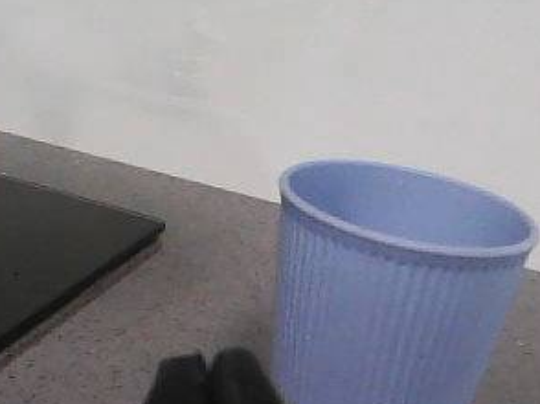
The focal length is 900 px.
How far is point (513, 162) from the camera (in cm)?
55.9
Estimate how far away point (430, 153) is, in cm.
57.4
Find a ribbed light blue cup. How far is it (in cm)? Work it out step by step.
Location: (401, 258)
Edge pixels: (278, 299), (480, 376)
Span in the image = sqrt((480 - 278)^2 + (376 - 299)^2) = 216 px
Real span: about 6.6 cm
Distance from the camera = focal length * real span / span in the image = 900 * 6.6 / 216 = 27.5 cm
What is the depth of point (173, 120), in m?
0.62
